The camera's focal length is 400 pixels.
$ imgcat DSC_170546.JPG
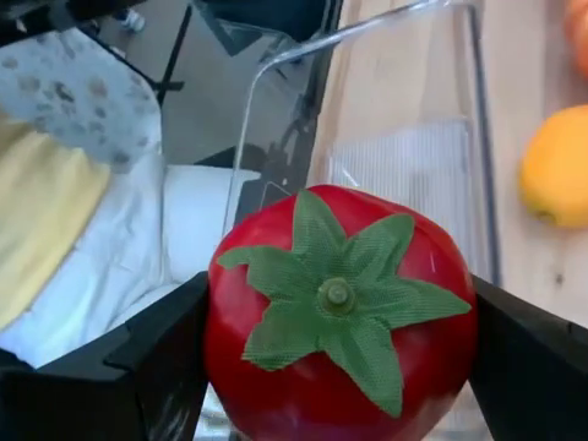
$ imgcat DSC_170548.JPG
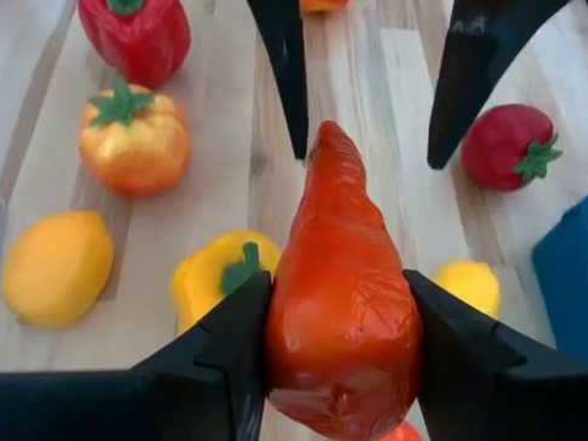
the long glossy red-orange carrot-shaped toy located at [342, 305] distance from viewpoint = 8.5 cm
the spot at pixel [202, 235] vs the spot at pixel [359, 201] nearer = the spot at pixel [359, 201]
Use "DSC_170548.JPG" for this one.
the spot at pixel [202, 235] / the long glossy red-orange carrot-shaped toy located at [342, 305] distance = 22.8 cm
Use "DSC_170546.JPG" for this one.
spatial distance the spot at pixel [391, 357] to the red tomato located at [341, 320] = 1.2 cm
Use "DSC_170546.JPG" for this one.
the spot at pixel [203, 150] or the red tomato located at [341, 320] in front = the red tomato located at [341, 320]
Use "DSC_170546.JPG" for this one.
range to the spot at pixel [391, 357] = 7.6 cm
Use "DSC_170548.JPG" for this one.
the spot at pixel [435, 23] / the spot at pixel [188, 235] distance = 35.8 cm
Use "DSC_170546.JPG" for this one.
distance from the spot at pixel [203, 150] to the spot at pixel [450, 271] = 182.1 cm
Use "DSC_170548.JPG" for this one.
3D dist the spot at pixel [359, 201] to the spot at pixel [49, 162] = 29.3 cm
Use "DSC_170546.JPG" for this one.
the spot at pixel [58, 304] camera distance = 50.5 cm
